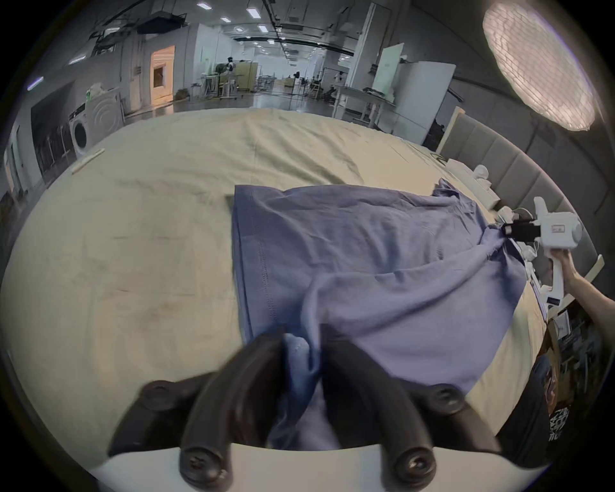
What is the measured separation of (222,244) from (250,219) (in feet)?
0.13

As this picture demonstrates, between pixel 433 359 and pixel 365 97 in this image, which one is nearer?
pixel 433 359

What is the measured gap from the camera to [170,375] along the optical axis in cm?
8.2

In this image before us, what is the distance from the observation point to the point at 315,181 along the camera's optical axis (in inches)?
10.33

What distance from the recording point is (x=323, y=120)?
617mm

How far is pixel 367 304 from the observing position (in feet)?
0.46

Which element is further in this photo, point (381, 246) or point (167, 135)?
point (167, 135)

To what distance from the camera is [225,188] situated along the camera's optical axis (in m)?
0.21

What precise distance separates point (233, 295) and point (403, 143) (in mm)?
968

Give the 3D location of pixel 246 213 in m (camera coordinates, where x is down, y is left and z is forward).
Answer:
(-0.035, 0.065, 0.183)

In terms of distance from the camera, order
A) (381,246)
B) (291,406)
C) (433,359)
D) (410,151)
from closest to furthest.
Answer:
(291,406) < (433,359) < (381,246) < (410,151)

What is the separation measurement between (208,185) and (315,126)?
1.530 ft

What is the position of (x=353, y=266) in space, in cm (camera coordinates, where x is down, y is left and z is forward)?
(1.8, -4.3, 16.7)

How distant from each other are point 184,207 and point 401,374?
0.902ft

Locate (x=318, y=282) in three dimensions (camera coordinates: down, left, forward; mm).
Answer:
(28, -9, 142)

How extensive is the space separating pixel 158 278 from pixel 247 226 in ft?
0.33

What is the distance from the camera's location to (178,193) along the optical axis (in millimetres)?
194

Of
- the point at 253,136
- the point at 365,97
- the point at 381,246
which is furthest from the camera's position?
the point at 365,97

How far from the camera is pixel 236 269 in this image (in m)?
0.15

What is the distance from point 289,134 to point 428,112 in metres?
2.89

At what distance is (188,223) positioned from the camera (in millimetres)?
167

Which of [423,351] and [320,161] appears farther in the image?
[320,161]

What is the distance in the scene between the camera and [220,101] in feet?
10.39
